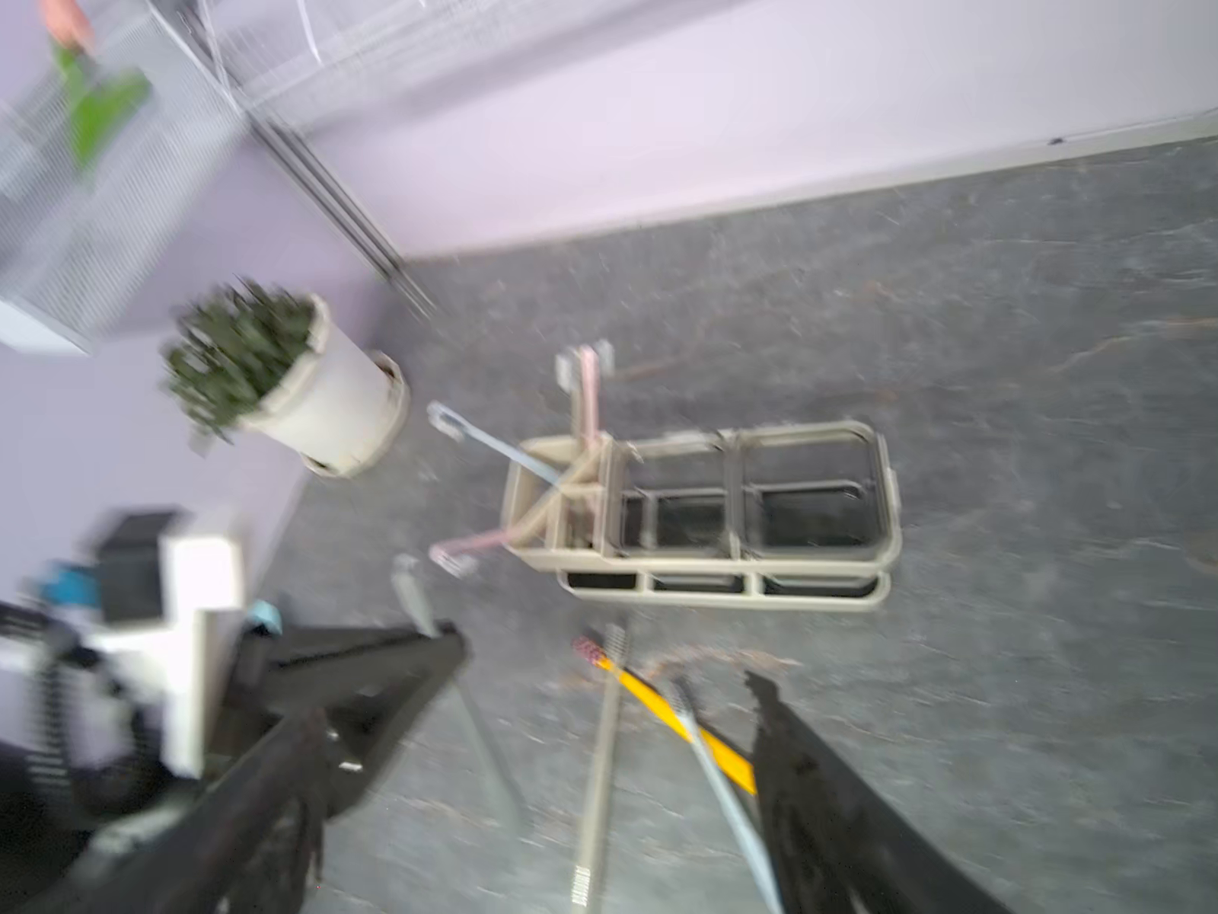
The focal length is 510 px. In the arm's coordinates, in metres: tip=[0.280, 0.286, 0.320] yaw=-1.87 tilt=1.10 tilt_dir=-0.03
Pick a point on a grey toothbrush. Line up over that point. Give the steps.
Grey toothbrush: pixel (744, 829)
Where the gripper would land: (762, 784)
Error right in the picture ~ -0.014 m
Error up in the picture ~ -0.022 m
Picture right, in the arm's axes = (cos(yaw), sin(yaw)) = (cos(-1.87), sin(-1.87)) = (-0.295, -0.956)
Picture up, in the arm's axes = (-sin(yaw), cos(yaw)) = (0.956, -0.295)
Move = error right * picture right + error up * picture up = -0.014 * (-0.295, -0.956) + (-0.022) * (0.956, -0.295) = (-0.017, 0.020) m
New position = tip + move = (0.280, 0.286) + (-0.017, 0.020) = (0.263, 0.306) m
Length of the move = sqrt((-0.017)**2 + 0.020**2) = 0.026 m
Lined up to begin with (within 0.02 m)? 0.026 >= 0.02, so no
